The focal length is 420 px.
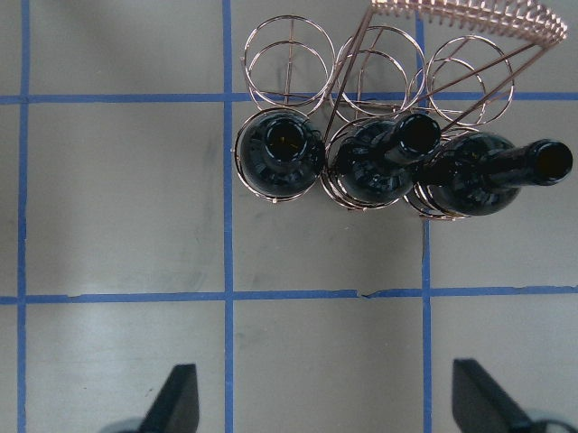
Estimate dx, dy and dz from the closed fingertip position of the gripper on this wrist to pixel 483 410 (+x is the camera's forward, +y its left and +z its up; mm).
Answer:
(-38, -44, 2)

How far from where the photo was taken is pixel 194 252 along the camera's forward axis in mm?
497

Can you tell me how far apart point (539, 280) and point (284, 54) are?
415 mm

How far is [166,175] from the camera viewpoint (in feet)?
1.633

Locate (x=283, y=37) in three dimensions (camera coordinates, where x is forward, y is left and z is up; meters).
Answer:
(0.504, 0.014, 0.213)

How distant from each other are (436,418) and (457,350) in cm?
8.5

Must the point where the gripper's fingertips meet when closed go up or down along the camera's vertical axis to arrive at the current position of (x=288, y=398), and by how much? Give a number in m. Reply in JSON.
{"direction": "down", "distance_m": 0.160}

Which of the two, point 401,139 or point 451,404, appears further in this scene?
point 451,404

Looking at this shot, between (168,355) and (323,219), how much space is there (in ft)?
0.805

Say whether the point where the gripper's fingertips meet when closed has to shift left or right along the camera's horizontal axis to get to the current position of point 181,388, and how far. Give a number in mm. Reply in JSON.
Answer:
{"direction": "left", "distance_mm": 45}

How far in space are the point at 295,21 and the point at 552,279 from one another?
444 mm

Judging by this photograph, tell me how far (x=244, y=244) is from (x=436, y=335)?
0.257 meters

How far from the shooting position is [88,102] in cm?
49.7

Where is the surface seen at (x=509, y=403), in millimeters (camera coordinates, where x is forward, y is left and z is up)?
(113, -59, -52)

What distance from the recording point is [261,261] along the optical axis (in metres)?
0.499

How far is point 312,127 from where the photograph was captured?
342 millimetres

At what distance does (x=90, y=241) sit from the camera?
1.619 feet

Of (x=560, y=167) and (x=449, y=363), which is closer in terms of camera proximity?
(x=560, y=167)

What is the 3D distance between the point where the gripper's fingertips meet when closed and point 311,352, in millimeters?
355

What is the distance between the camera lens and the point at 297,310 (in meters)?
0.499

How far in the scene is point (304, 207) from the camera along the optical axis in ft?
1.646

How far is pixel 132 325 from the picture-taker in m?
0.493

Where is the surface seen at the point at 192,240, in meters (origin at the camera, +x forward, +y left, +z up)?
(0.497, 0.121, -0.032)

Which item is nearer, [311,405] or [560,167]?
[560,167]

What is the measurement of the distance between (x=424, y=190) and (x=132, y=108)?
1.143 ft
